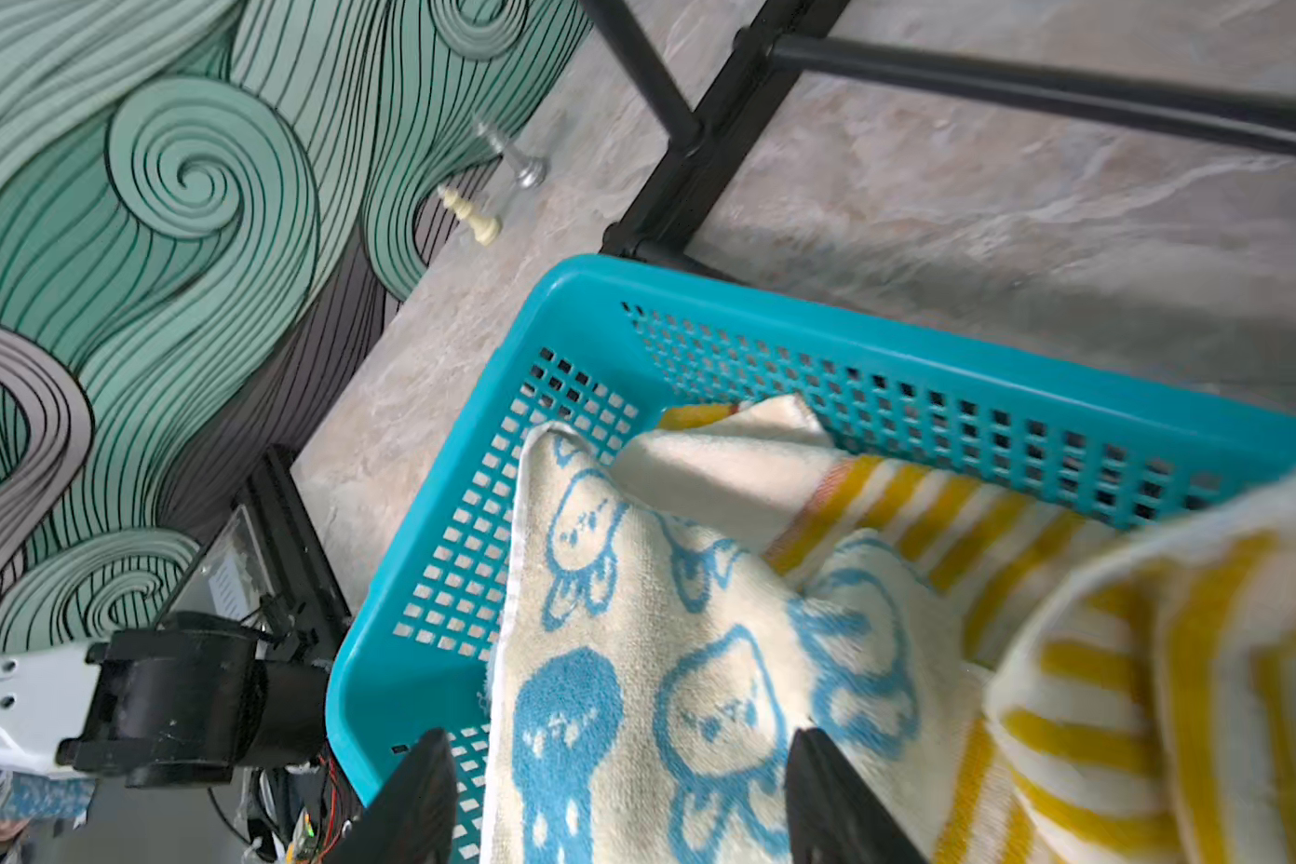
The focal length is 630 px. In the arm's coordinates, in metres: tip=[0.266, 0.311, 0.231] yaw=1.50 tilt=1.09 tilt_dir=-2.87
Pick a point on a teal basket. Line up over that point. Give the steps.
Teal basket: at (627, 341)
Spot straight below the gripper: (903, 789)
Error right in the image ≈ -0.095 m
Error up in the image ≈ 0.209 m
Image right, in the arm's axes = (cos(yaw), sin(yaw)) = (cos(1.50), sin(1.50)) = (0.071, 0.997)
Image up, in the arm's axes = (-sin(yaw), cos(yaw)) = (-0.997, 0.071)
Move = error right × image right + error up × image up = -0.095 × (0.071, 0.997) + 0.209 × (-0.997, 0.071) = (-0.215, -0.080) m
Target = tip + move = (0.266, 0.311) + (-0.215, -0.080) = (0.051, 0.231) m
Length of the move = √((-0.215)² + (-0.080)²) = 0.229 m
Lined up before moving (within 0.02 m)? 0.229 ≥ 0.02, so no
